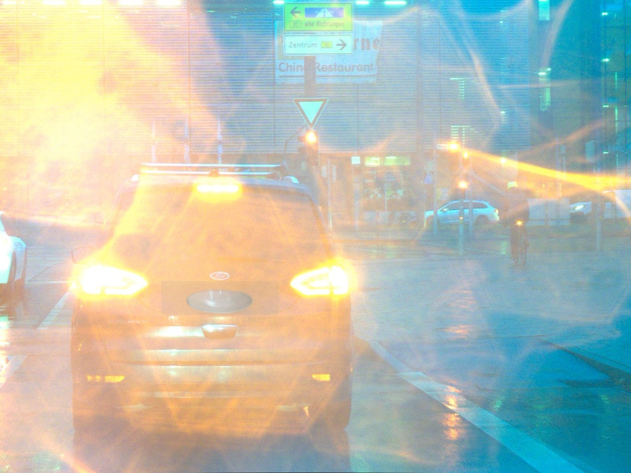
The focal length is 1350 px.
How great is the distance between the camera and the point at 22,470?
7971 mm

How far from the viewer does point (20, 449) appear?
801 cm

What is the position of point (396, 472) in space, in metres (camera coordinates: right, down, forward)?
(0.48, 1.39, 8.00)

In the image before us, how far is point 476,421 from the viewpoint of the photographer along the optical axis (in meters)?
9.85

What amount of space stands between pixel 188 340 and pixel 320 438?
0.99 metres

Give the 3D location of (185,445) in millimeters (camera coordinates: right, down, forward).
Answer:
(-772, 1233, 8016)

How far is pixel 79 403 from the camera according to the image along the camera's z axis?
26.2ft

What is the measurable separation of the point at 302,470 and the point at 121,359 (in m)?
1.28

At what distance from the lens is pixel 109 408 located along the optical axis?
8011 mm

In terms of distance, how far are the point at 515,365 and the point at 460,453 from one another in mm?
4601

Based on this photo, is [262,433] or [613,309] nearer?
[262,433]

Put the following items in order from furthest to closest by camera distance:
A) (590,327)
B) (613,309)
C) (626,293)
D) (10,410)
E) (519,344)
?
(626,293)
(613,309)
(590,327)
(519,344)
(10,410)

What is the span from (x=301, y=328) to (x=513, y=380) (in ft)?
14.4

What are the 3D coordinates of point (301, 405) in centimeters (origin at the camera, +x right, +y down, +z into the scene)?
(-8, 101, 817)

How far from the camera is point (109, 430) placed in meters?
8.02

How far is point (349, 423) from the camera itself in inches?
322

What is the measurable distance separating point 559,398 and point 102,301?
4.61 metres

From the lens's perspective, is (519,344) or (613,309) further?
(613,309)

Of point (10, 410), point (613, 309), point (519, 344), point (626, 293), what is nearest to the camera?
point (10, 410)

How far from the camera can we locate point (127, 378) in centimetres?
809

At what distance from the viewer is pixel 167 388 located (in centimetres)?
807

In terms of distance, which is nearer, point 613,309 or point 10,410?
point 10,410

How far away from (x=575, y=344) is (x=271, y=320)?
6.78 m
